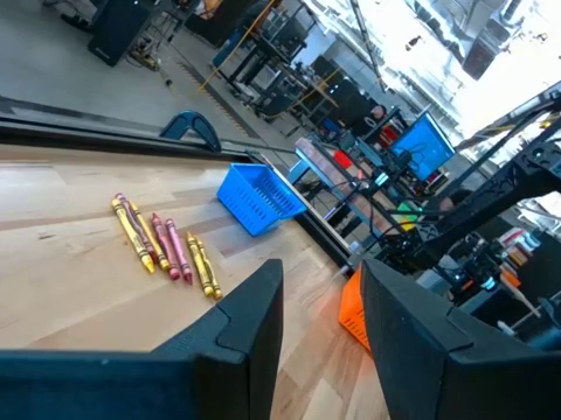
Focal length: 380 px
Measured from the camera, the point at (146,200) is 44.0 cm away.
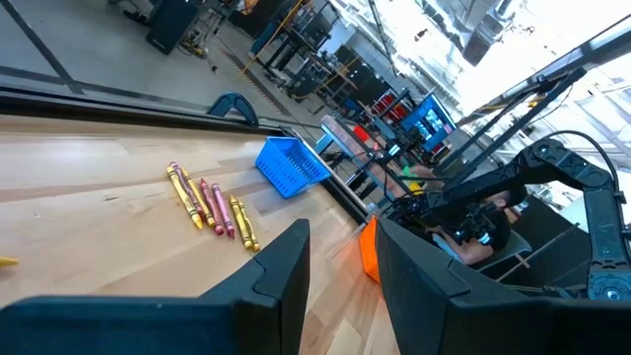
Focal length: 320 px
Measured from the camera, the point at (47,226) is 23.6 cm away.
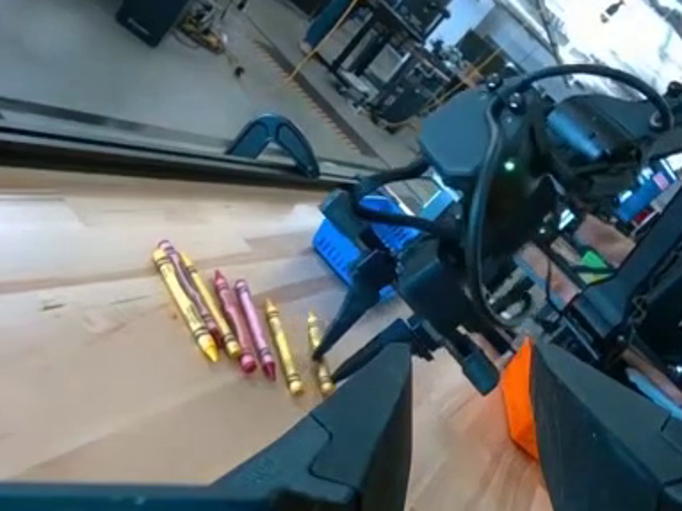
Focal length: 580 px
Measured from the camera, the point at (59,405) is 27.9 cm away.
